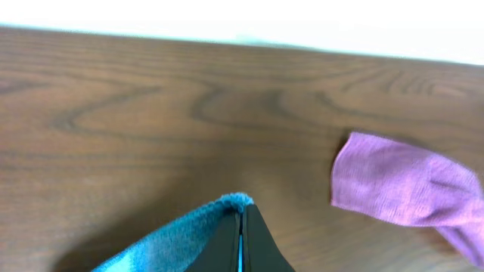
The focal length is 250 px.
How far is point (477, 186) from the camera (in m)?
0.303
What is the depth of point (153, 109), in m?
0.270
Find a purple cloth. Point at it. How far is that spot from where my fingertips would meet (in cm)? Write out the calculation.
Where the fingertips would meet: at (239, 225), depth ~ 9.5 cm
Purple cloth: at (401, 184), depth ~ 27.6 cm
Forward = object depth - fingertip depth = 27.6 - 9.5 = 18.1 cm
Right of the fingertips ~ 18.3 cm
Down from the fingertips ~ 2.2 cm
Distance = sqrt(forward**2 + right**2 + down**2) = sqrt(18.1**2 + 18.3**2 + 2.2**2) = 25.8 cm
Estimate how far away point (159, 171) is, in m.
0.254
